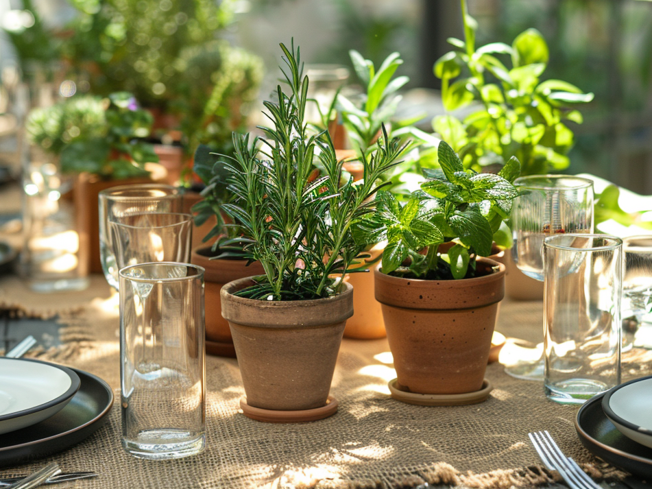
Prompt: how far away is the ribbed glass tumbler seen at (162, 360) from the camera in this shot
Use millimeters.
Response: 1064 mm.

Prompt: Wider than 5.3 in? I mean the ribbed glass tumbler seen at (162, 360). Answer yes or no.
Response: No.

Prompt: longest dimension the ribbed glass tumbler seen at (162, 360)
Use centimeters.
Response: 14.1 cm.

